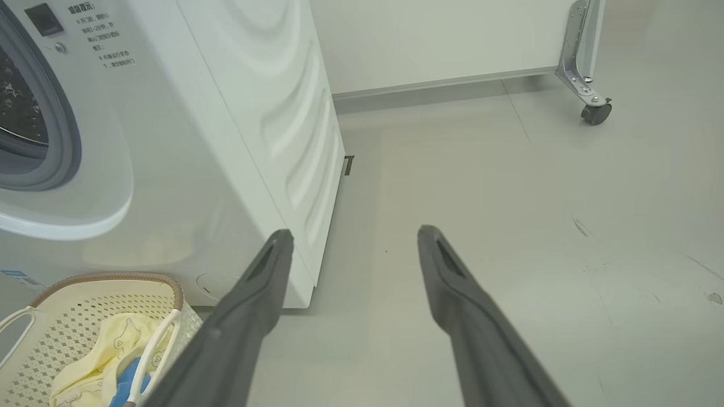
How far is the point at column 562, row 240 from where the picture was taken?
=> Around 0.559 metres
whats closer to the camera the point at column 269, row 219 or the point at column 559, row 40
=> The point at column 269, row 219
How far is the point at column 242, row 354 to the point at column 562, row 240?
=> Around 0.618 metres
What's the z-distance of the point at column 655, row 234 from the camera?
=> Around 0.530 metres
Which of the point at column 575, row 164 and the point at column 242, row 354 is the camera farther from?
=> The point at column 575, row 164
